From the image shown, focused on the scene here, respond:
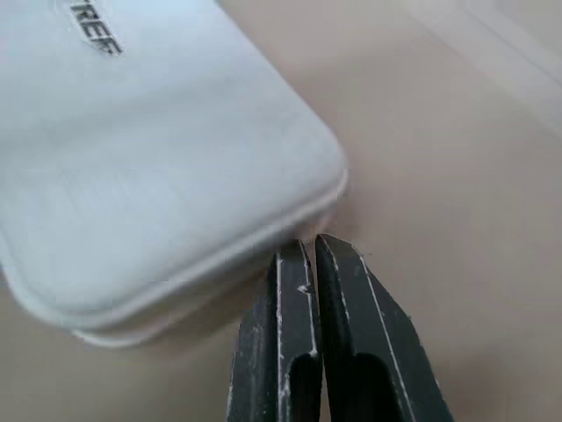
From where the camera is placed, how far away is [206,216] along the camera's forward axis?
82mm

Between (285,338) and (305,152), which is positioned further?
(305,152)

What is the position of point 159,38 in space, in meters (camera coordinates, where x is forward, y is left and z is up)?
(0.113, 0.039, 0.057)

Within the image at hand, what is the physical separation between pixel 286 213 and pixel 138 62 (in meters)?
0.068

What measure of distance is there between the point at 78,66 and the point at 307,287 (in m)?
0.095

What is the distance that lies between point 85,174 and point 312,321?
66 mm

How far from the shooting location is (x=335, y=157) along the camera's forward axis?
9.9 cm

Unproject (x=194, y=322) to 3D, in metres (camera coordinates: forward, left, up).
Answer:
(0.086, 0.020, -0.028)

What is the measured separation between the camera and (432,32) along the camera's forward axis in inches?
6.46

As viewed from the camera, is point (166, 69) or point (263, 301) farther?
point (166, 69)

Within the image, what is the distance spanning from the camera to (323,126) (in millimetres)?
106

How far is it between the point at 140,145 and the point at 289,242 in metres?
0.048

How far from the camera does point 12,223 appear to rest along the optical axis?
0.080m

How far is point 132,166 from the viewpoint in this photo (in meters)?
0.088

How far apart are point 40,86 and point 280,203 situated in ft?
0.257

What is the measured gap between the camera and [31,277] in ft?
0.247

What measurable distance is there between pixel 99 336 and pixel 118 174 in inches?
1.52

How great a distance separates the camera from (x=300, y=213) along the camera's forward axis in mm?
88

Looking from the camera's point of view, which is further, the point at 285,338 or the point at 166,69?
the point at 166,69

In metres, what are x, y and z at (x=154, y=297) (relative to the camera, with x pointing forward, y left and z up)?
(0.076, 0.027, -0.019)

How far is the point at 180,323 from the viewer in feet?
0.281
